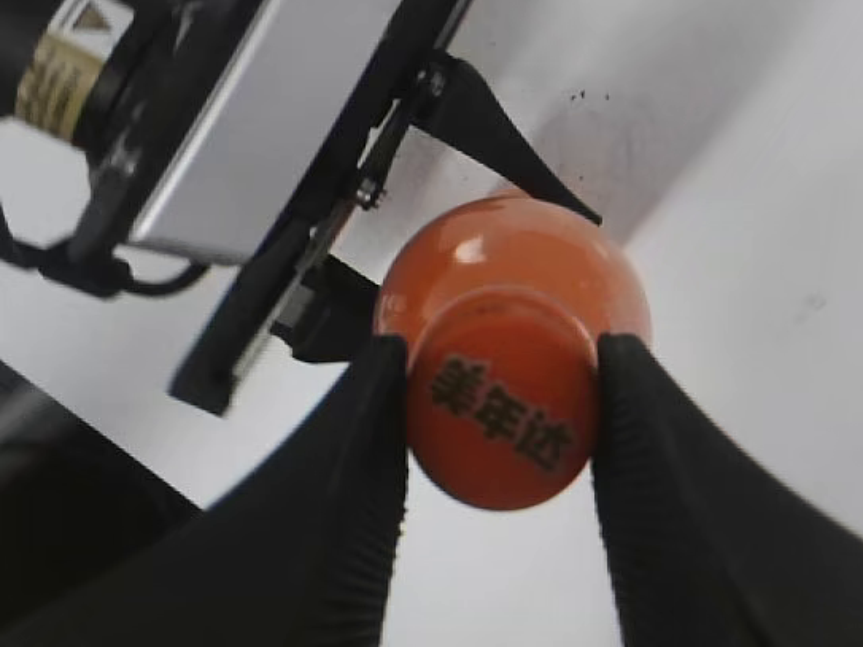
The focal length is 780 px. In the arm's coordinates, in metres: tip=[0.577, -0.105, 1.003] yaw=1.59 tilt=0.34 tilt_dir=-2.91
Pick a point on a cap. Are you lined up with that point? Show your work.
Cap: pixel (501, 430)
Where the gripper would land: (504, 400)
Offset right in the image ≈ 0.000 m
Offset up in the image ≈ -0.002 m
Image right, in the arm's axes = (cos(yaw), sin(yaw)) = (cos(1.59), sin(1.59)) = (-0.019, 1.000)
Image up, in the arm's axes = (-sin(yaw), cos(yaw)) = (-1.000, -0.019)
Move = offset right × image right + offset up × image up = 0.000 × (-0.019, 1.000) + (-0.002) × (-1.000, -0.019) = (0.002, 0.000) m
Target = tip + move = (0.577, -0.105) + (0.002, 0.000) = (0.579, -0.105) m
Length of the move = √(0.002² + 0.000²) = 0.002 m
Lined up (within 0.02 m)? 0.002 < 0.02, so yes
